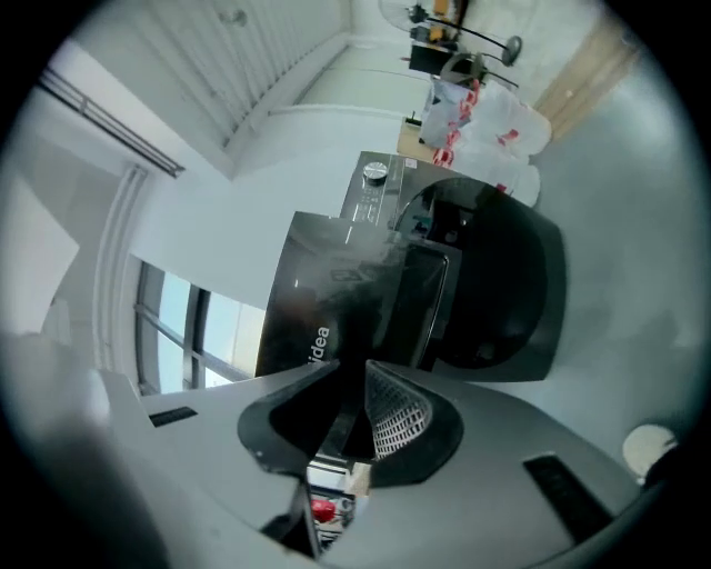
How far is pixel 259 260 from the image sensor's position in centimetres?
134.8

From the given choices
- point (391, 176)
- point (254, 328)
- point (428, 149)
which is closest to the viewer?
point (391, 176)

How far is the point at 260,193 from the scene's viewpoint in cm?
139.7

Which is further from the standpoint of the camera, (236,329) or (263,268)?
(236,329)

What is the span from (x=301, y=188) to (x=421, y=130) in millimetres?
1275

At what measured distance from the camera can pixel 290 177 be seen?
55.15 inches

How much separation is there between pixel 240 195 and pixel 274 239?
0.700 meters

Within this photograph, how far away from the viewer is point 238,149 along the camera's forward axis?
1.406m

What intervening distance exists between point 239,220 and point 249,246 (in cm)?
31.2

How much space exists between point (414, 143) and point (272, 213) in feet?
5.001

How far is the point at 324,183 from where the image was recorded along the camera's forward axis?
138.2 centimetres

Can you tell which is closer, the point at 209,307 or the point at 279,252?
the point at 279,252

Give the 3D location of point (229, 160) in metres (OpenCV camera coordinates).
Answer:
(-1.331, -1.284, 1.297)

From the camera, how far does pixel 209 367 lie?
155.1 cm

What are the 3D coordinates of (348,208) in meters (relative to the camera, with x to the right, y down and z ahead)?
(-0.019, -0.187, 0.407)

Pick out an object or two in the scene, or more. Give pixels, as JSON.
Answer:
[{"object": "dark panel", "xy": [321, 300]}]

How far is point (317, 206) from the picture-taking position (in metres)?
1.367

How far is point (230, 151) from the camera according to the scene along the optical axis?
1.376 m
